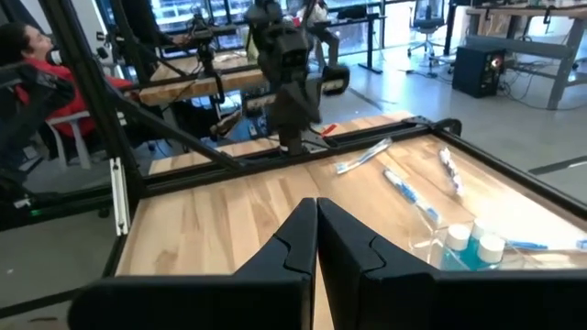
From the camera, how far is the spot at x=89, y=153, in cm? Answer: 180 centimetres
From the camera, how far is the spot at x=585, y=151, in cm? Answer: 204 centimetres
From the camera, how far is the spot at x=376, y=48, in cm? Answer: 484 centimetres
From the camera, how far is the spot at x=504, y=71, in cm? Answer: 298 centimetres
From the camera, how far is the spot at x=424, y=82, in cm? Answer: 364 centimetres
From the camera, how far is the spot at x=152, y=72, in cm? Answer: 173 centimetres
